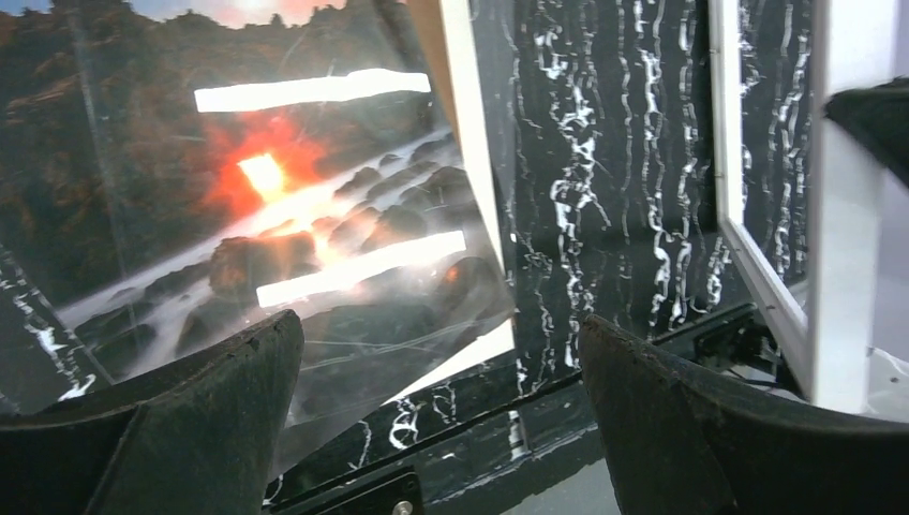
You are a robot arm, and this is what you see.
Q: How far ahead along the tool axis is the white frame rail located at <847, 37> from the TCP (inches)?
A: 5.7 inches.
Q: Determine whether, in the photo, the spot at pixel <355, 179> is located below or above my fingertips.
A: Above.
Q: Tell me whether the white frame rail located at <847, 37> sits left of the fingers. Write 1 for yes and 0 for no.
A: 0
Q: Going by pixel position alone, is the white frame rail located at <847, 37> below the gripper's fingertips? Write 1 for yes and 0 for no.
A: 0.
